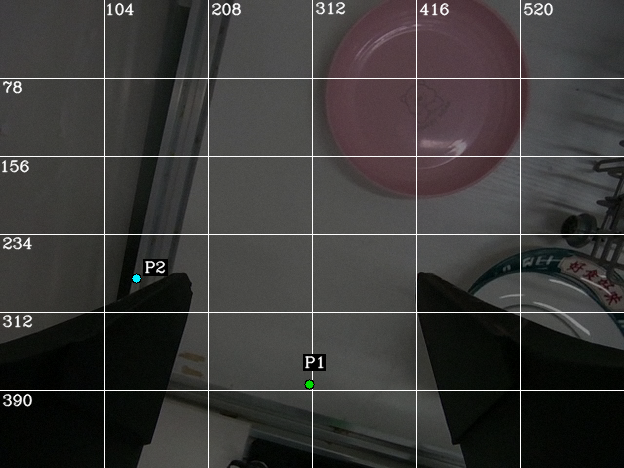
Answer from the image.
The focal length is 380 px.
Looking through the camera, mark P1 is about 44.5 centimetres away.
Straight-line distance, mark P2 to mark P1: 24.5 centimetres.
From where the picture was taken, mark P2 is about 46.4 centimetres away.
